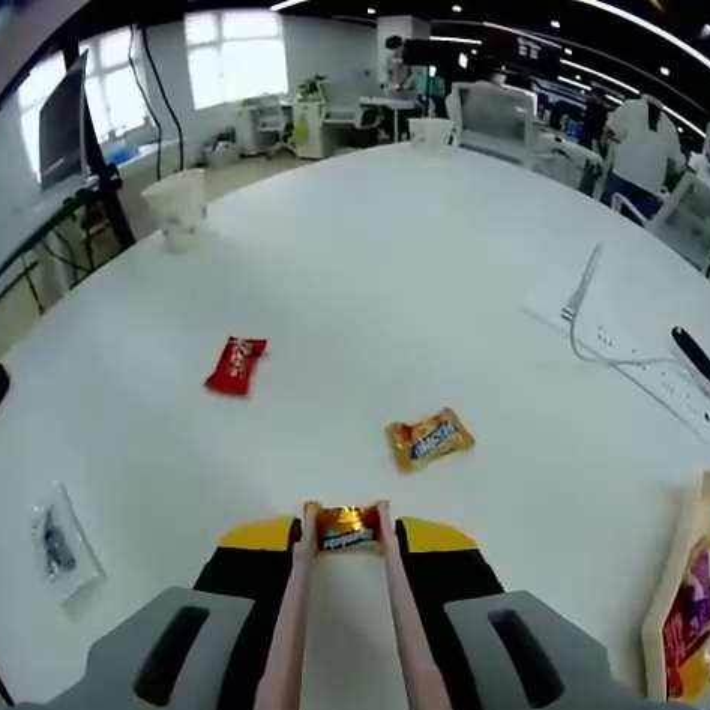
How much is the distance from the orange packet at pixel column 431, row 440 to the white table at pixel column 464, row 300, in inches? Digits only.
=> 5.3
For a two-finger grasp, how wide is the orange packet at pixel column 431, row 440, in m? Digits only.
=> 0.023
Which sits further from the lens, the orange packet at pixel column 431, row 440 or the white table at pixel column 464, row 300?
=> white table
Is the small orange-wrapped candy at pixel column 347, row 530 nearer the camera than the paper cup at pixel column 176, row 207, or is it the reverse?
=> small orange-wrapped candy
